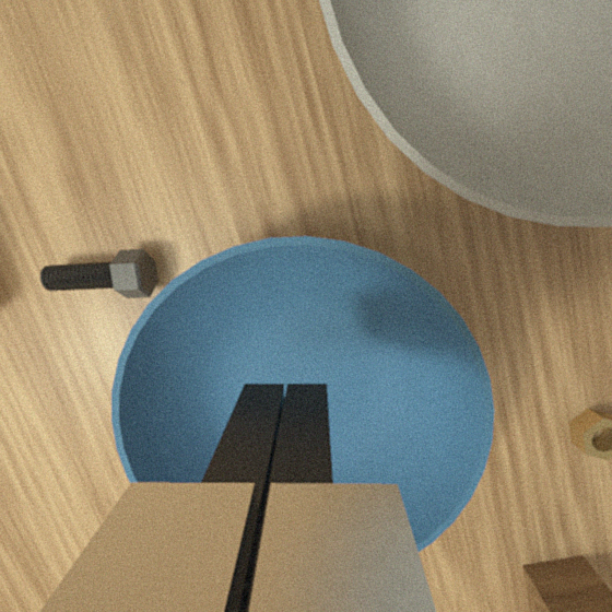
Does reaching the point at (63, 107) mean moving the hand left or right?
left
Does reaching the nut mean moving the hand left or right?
right
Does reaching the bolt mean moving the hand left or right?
left
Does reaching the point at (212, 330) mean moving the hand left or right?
left
